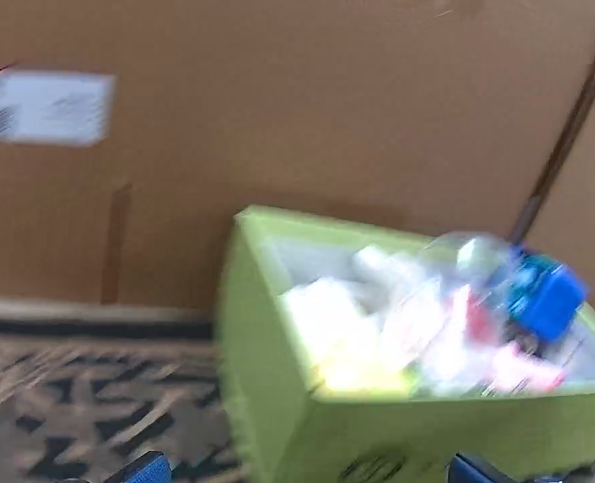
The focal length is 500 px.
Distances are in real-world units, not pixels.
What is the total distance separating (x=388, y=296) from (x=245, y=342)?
0.346 feet

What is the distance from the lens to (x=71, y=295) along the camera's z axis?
312 millimetres

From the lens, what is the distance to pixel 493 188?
0.38 m

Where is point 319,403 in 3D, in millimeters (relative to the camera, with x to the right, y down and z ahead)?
(8, 60, 180)

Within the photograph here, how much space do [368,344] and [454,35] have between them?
0.21m

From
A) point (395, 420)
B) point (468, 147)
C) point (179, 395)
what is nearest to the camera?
point (395, 420)

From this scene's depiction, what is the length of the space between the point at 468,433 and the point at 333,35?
23.6cm

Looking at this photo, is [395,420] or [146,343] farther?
[146,343]

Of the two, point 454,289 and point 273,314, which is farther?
point 454,289

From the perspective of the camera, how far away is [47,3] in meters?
0.23

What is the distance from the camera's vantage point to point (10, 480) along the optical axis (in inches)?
7.06

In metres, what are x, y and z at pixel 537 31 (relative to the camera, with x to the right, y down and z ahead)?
(0.174, -0.165, 0.321)

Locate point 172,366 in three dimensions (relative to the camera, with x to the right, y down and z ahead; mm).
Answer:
(-76, 73, 288)

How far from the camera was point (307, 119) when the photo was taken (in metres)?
0.31

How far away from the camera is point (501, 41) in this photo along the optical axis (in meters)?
0.32

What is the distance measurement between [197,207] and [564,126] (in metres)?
0.30

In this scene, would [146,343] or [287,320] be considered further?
[146,343]

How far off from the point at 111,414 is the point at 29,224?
13.1 centimetres

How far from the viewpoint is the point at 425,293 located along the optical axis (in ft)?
1.01

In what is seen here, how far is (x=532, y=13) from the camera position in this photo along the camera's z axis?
312 millimetres

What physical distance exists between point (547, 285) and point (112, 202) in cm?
30.4

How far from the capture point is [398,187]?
1.168 feet

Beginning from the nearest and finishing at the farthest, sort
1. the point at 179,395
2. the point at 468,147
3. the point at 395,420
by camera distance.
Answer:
the point at 395,420
the point at 179,395
the point at 468,147
